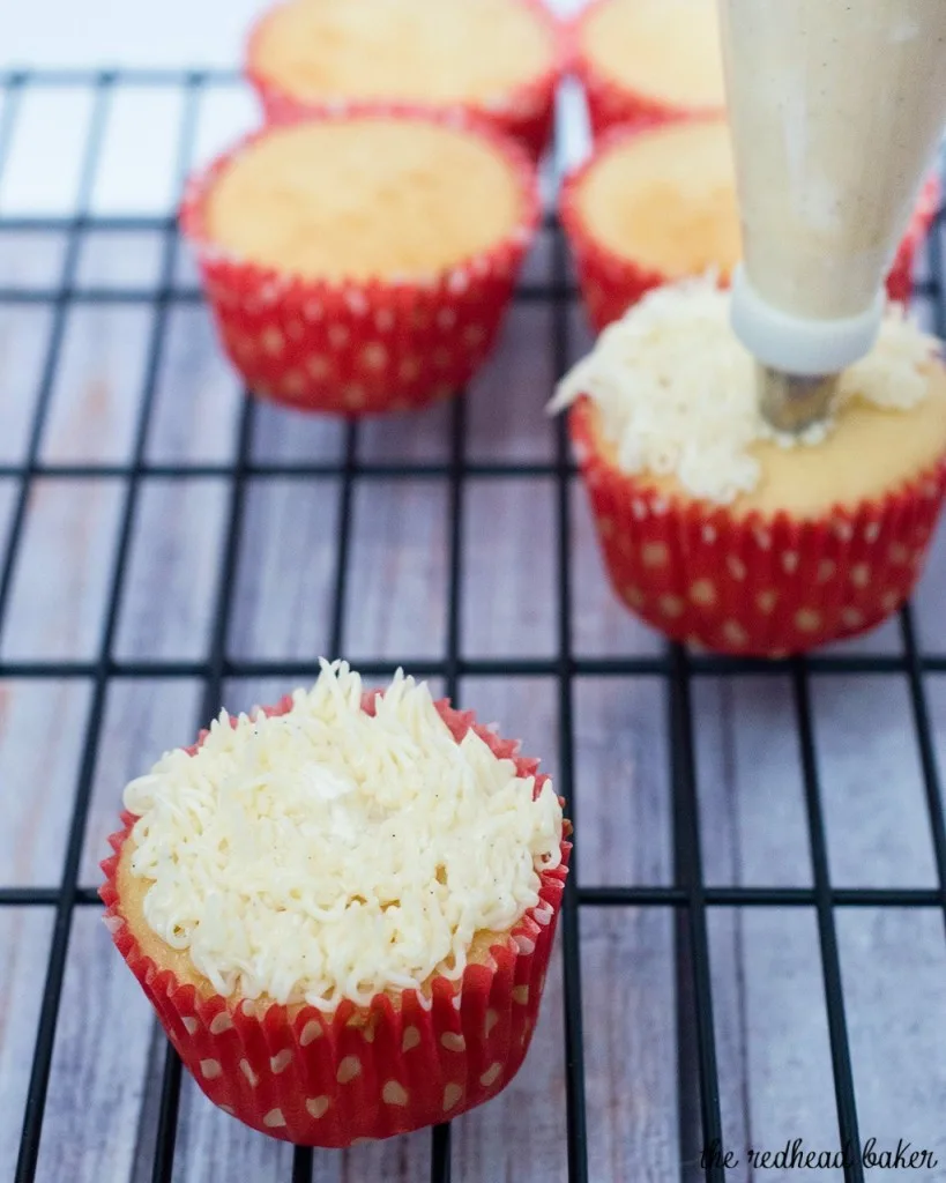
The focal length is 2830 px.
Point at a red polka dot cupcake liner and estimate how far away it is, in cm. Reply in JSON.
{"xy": [358, 1042], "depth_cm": 41.6}
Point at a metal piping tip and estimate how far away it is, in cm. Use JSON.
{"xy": [794, 399], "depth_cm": 48.2}
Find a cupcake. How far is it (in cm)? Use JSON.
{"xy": [342, 909], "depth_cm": 41.5}
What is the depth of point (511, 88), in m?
0.615
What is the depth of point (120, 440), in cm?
58.2
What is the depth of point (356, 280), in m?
0.545
